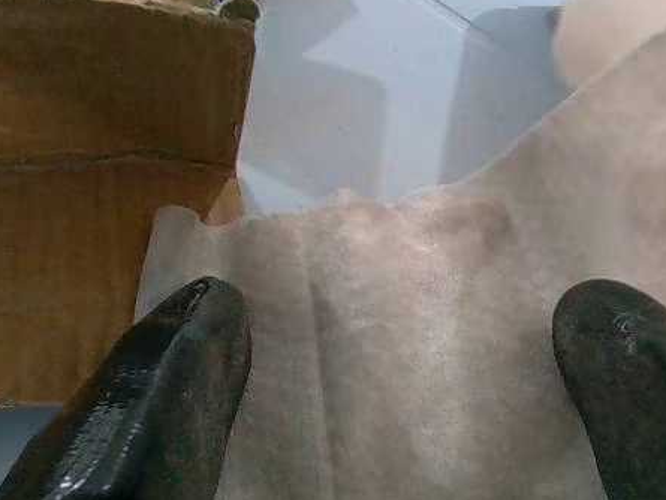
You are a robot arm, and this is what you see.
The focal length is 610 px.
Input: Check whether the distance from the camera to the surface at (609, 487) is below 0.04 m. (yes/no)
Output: No.
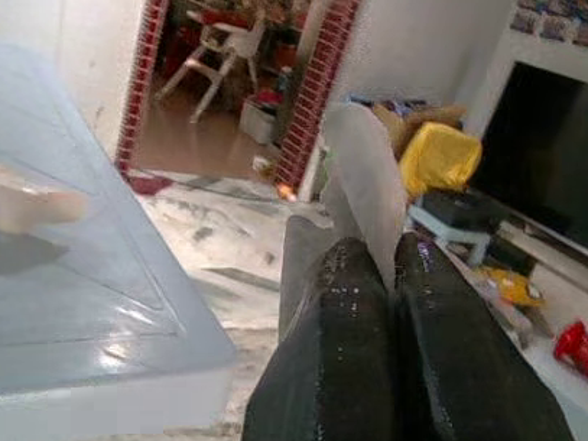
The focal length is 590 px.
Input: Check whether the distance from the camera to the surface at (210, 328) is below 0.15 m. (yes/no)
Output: No.
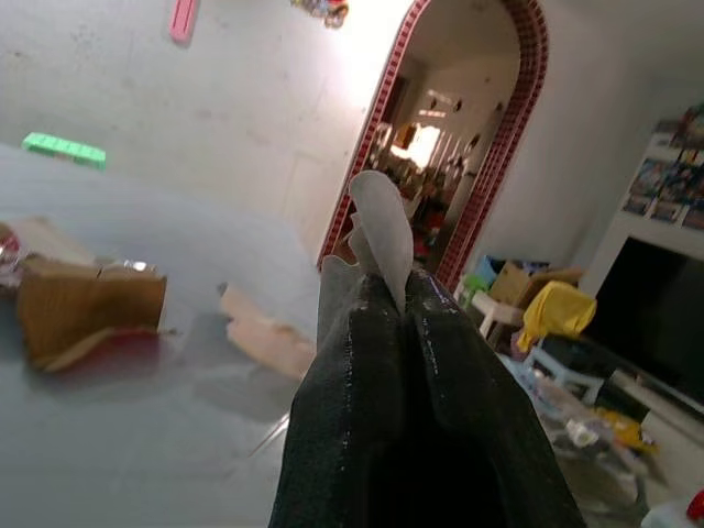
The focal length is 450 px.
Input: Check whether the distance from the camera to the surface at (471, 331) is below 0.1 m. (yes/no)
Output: Yes.
